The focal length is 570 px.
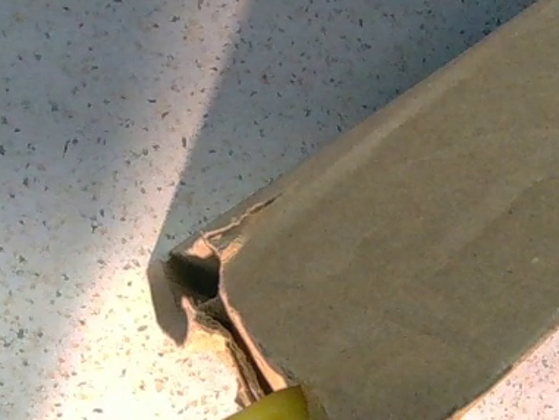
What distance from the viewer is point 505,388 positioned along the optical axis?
0.296 meters

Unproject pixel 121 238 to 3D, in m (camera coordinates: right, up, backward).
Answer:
(-0.067, -0.012, -0.246)

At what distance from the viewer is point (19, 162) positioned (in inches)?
9.29

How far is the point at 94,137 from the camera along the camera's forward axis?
0.244 metres

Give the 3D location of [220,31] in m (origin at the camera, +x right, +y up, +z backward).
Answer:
(-0.026, 0.080, -0.258)

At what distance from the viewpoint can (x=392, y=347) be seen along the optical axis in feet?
0.259

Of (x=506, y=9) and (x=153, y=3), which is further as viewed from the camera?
(x=506, y=9)

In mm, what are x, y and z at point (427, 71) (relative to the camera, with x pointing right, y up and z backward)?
(75, 70, -285)

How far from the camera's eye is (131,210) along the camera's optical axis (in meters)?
0.247

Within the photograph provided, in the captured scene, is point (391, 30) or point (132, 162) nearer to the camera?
point (132, 162)

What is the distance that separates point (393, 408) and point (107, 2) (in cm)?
22.4

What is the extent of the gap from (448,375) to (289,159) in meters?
0.198

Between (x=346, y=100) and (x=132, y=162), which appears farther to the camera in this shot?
(x=346, y=100)

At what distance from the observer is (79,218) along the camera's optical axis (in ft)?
0.793

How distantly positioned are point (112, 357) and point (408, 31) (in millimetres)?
207

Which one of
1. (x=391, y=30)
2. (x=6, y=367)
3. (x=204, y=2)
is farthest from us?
(x=391, y=30)

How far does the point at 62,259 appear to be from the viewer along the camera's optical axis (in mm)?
240

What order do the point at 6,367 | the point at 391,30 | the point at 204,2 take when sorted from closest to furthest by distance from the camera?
the point at 6,367, the point at 204,2, the point at 391,30

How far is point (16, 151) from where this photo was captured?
0.236 metres

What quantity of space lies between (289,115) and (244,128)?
0.023 meters

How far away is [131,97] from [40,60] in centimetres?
3.8

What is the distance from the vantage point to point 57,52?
24.0 centimetres

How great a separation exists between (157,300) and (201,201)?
1.84 inches
